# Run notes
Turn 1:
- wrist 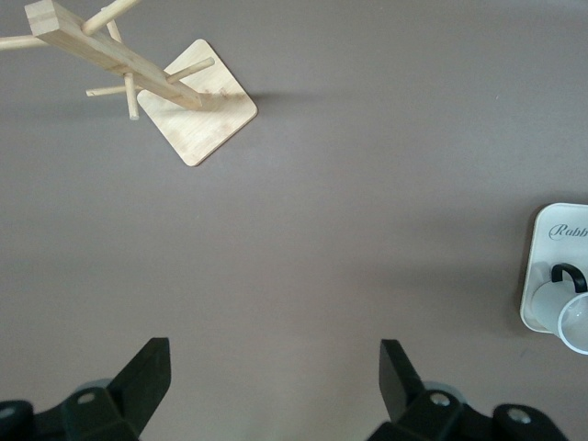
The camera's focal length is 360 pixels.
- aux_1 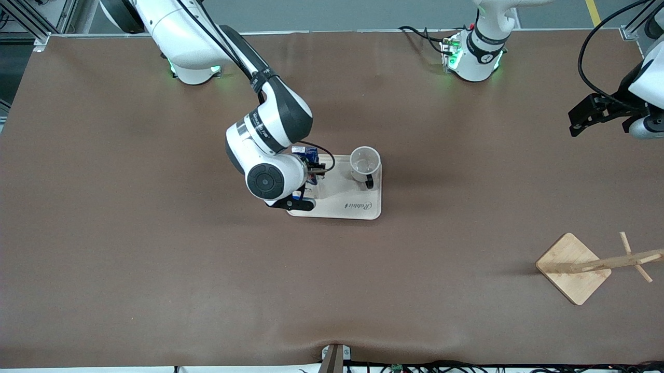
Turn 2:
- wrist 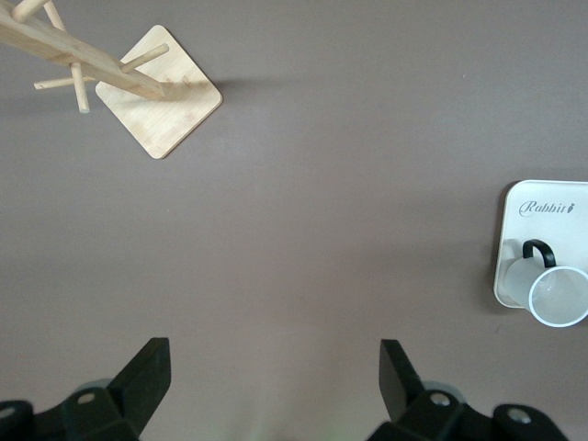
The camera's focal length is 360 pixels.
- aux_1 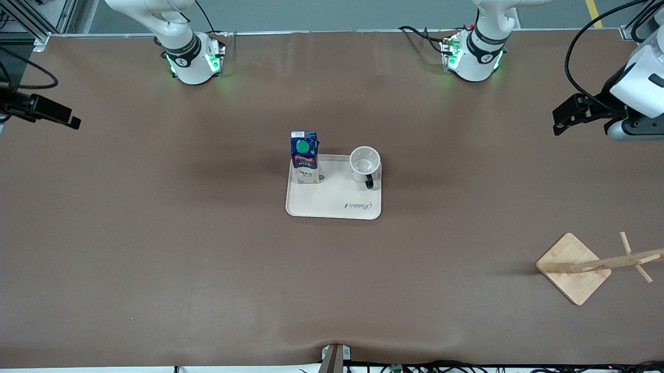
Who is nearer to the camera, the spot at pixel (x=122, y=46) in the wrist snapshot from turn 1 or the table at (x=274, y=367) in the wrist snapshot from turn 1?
the spot at pixel (x=122, y=46) in the wrist snapshot from turn 1

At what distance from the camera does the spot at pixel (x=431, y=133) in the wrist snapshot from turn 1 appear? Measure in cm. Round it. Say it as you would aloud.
fifty-nine centimetres

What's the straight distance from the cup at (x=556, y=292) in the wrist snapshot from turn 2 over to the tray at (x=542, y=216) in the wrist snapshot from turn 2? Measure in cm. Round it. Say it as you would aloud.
thirteen centimetres

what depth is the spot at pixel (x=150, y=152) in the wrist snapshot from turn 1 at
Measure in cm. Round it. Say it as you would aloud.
sixty-four centimetres

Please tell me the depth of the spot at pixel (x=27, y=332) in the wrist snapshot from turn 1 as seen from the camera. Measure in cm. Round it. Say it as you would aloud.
seventy-one centimetres

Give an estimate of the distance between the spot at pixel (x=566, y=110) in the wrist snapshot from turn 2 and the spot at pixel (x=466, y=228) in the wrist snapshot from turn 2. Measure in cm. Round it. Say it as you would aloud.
twenty-four centimetres

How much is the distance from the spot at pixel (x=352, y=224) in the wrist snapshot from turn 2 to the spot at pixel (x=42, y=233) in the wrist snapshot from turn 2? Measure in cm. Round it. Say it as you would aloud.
fifty-seven centimetres

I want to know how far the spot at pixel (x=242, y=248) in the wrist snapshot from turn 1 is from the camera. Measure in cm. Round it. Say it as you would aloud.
sixty-five centimetres

